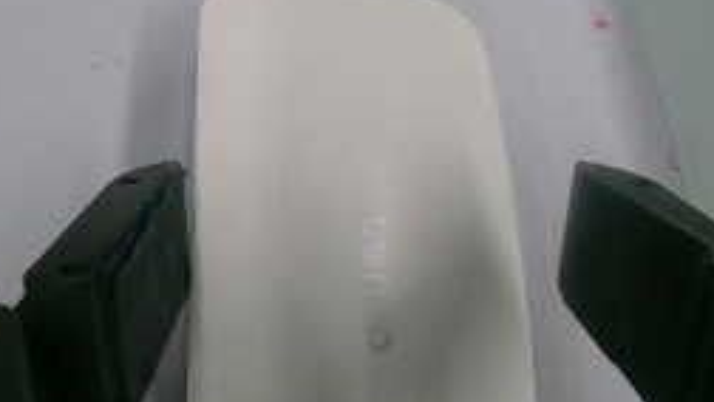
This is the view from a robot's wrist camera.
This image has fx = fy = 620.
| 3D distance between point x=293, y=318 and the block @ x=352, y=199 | 0.025 meters. |
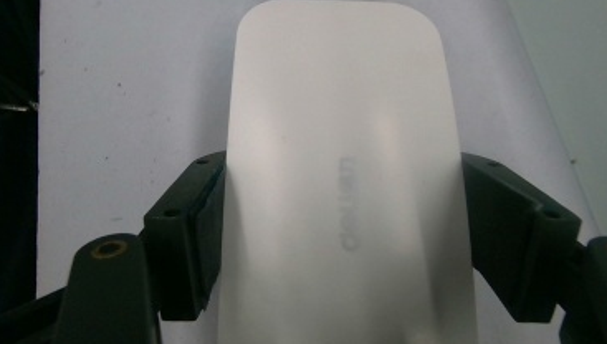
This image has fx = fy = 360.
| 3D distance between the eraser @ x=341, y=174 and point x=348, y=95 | 0.021 meters. |
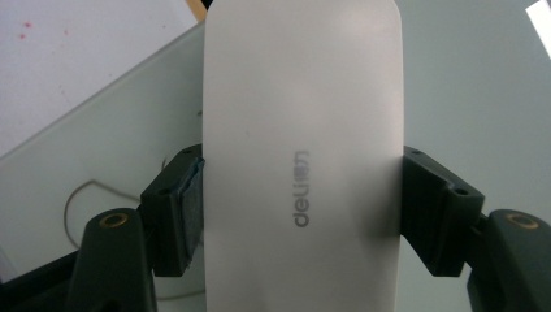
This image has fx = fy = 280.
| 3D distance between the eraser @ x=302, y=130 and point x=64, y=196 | 0.106 meters. |
